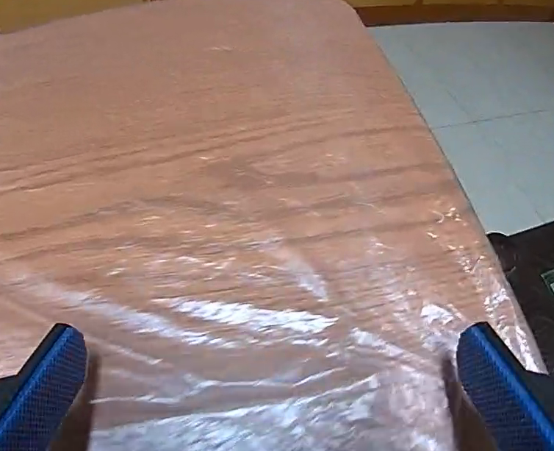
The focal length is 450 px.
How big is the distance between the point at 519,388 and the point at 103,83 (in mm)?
206

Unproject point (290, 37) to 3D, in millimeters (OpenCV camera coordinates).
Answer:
(7, -98, 222)

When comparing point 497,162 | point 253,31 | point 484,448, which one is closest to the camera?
point 484,448

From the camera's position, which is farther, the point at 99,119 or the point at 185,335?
the point at 99,119

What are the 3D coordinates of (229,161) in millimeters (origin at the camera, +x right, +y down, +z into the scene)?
(-18, -24, 169)

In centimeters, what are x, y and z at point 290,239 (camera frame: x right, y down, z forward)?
(0.4, 0.5, 15.0)

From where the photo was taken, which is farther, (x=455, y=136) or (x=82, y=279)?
(x=455, y=136)

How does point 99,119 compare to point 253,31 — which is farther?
point 253,31

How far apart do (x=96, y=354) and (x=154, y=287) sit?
0.029 meters

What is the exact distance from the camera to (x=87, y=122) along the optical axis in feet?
0.597

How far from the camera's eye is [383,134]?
181 mm

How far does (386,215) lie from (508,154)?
1344 mm

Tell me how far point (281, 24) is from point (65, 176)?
141 mm

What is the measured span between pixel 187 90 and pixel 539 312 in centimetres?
39.5

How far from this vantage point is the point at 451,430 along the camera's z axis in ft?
0.370

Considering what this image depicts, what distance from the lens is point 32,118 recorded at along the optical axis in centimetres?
18.5

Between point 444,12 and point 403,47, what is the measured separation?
341mm

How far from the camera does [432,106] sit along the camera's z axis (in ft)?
4.599

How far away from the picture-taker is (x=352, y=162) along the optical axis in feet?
0.559

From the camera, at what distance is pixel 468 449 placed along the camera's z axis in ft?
0.357

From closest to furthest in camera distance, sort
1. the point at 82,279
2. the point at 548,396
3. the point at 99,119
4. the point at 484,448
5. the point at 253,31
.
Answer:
the point at 548,396
the point at 484,448
the point at 82,279
the point at 99,119
the point at 253,31

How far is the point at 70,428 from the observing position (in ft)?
0.361

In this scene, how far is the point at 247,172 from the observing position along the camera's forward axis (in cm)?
16.7
